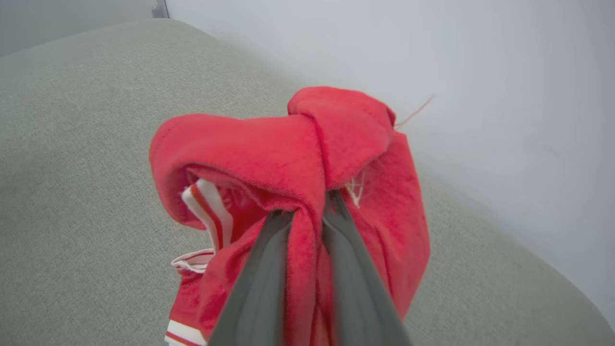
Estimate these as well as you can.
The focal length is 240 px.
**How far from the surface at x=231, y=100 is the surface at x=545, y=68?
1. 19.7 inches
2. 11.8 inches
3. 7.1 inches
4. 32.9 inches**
1

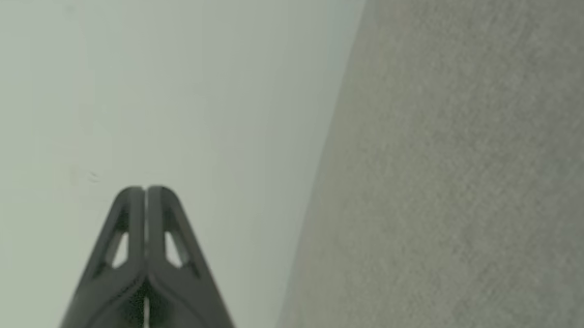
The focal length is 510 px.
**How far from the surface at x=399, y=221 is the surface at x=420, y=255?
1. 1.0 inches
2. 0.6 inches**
1

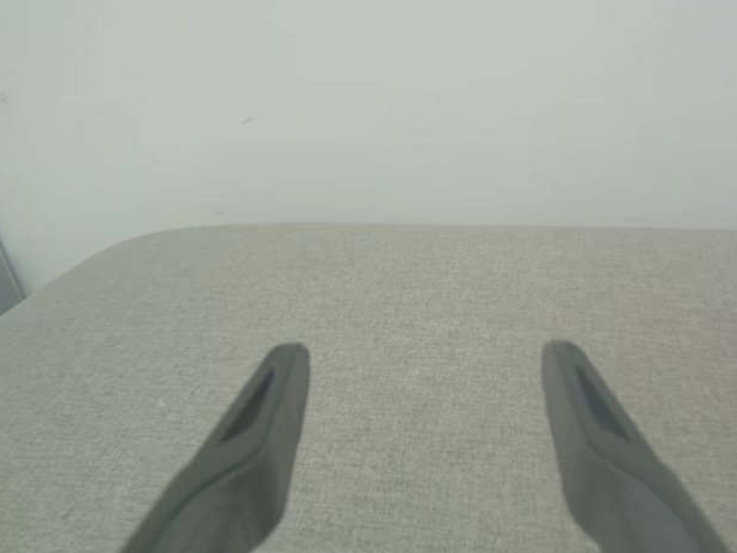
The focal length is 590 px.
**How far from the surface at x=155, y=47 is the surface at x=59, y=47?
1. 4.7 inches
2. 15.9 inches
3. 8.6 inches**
1

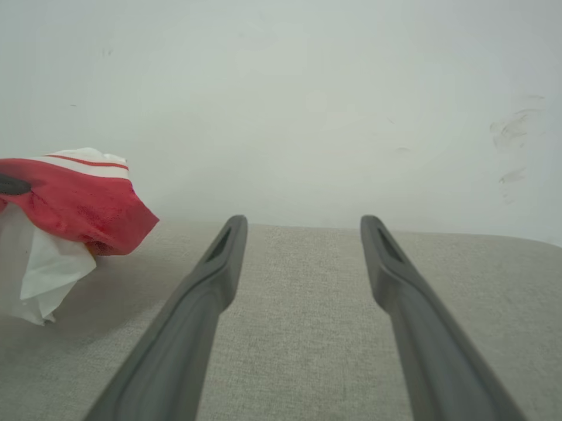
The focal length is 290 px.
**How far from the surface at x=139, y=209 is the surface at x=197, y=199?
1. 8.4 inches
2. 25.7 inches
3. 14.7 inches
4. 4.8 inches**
3

